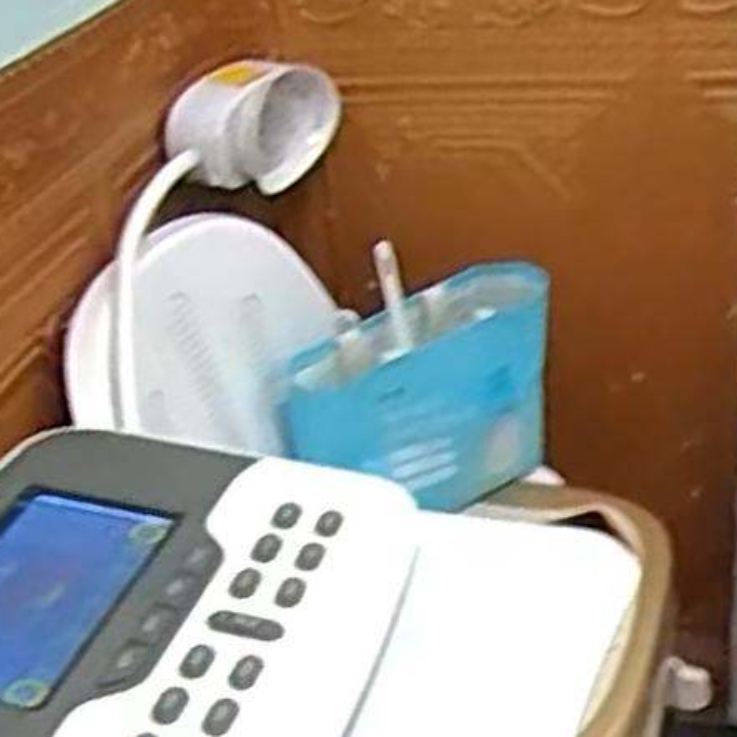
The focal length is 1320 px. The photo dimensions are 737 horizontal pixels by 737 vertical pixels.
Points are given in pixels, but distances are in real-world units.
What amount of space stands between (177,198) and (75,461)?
0.483m

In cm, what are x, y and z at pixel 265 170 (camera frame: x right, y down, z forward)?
(-9.6, -18.6, 125.6)

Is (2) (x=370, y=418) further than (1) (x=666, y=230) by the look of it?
No

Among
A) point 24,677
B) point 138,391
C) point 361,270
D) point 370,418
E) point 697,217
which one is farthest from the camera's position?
point 361,270

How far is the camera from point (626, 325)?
1.372m

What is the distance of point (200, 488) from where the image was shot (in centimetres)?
72.8

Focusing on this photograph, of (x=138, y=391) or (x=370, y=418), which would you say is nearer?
(x=138, y=391)

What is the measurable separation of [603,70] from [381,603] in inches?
29.88

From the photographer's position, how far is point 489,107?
1318 mm

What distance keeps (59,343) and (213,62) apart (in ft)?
1.371

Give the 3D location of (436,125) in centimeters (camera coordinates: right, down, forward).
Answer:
(6.9, -24.3, 133.5)

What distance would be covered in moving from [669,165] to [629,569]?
64.6 centimetres

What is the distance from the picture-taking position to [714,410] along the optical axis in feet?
4.559

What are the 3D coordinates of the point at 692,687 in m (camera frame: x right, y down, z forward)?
(0.331, 0.326, 1.323)

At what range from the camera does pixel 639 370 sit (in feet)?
4.541

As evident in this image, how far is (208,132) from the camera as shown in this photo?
122.7 centimetres

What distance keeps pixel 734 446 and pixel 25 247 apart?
78.9 cm

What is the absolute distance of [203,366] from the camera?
1117 mm

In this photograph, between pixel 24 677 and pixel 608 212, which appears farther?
pixel 608 212

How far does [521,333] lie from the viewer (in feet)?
3.971

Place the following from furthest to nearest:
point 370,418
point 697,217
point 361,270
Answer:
point 361,270, point 697,217, point 370,418

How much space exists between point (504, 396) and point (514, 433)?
4.2cm

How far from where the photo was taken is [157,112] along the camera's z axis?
1.225m
